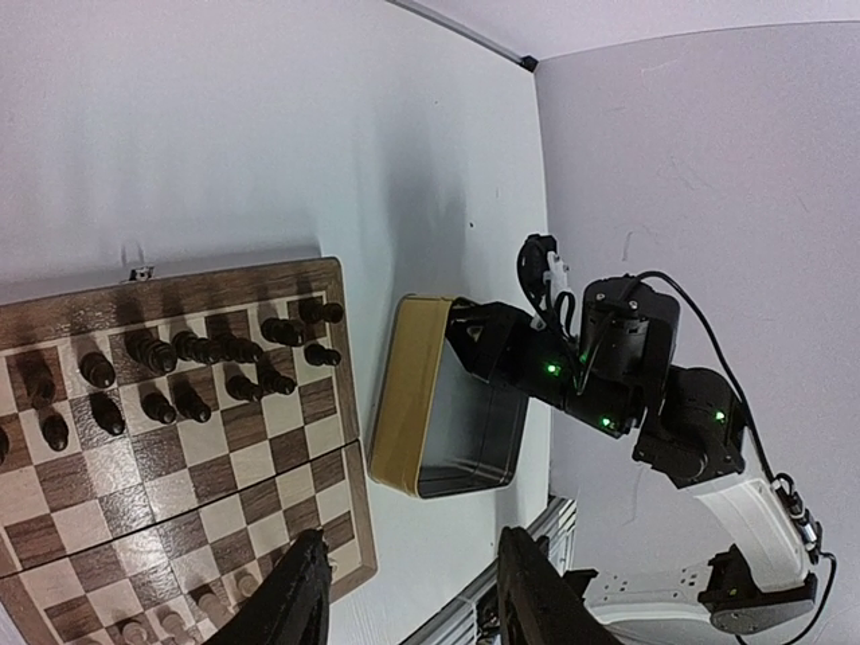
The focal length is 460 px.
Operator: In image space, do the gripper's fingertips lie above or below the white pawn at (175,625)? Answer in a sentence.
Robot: The gripper's fingertips appear above the white pawn at (175,625) in the image.
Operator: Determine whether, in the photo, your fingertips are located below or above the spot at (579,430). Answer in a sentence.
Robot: In the photo, the fingertips are below the spot at (579,430).
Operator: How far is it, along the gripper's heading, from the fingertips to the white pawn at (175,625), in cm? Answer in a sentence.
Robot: Along the gripper's pointing direction, the white pawn at (175,625) lies ahead of the fingertips by 5.7 cm.
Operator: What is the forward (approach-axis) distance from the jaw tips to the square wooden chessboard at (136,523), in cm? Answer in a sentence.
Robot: In the gripper's forward direction, the gap from the tips to the square wooden chessboard at (136,523) measures 8.3 cm.
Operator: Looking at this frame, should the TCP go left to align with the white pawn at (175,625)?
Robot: Yes.
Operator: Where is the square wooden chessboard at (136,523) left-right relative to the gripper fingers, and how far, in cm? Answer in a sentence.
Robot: The lateral shift required before the jaws line up with the square wooden chessboard at (136,523) is 16.8 cm left.
